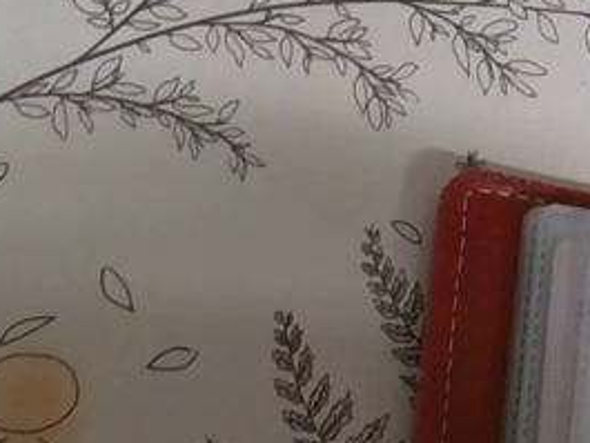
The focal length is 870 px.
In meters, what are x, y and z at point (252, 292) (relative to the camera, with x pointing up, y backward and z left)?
(-0.010, -0.124, 0.006)

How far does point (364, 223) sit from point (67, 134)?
0.143 feet

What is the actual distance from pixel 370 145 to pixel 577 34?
0.130 ft

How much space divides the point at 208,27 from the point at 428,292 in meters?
0.050

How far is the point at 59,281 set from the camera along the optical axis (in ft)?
0.392

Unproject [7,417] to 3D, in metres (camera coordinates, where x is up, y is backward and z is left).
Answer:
(-0.026, -0.115, 0.038)

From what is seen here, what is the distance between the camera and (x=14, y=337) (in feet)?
0.385

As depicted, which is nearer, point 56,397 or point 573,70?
point 56,397

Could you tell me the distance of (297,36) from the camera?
13.1 cm

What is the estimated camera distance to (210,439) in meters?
0.120

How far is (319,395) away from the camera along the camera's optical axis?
124 millimetres

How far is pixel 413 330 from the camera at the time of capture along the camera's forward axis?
127 mm

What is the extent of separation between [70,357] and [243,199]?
0.107 feet

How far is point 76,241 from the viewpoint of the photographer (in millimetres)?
121

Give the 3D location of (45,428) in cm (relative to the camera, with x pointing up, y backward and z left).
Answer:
(-2.8, -11.6, 3.4)

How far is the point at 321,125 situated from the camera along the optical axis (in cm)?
13.0

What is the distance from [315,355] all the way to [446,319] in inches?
0.80

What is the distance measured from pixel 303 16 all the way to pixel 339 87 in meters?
0.012

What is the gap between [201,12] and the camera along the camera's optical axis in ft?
0.423
